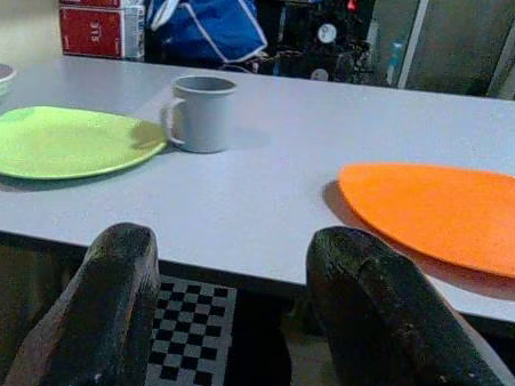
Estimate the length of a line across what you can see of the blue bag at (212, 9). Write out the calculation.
Physical size: about 24.2 cm
Opposite edges: (146, 4), (256, 13)
Size in pixels = sqrt((256 - 146)^2 + (13 - 4)^2) = 110 px
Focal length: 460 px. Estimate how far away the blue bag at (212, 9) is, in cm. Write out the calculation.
Depth = focal length * physical size / size in pixels = 460 * 24.2 / 110 = 101.2 cm
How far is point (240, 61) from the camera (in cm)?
102.5
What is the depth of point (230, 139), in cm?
58.2
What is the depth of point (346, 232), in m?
0.09
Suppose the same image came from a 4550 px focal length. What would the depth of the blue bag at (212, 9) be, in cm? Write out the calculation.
Depth = focal length * physical size / size in pixels = 4550 * 24.2 / 110 = 1001.0 cm
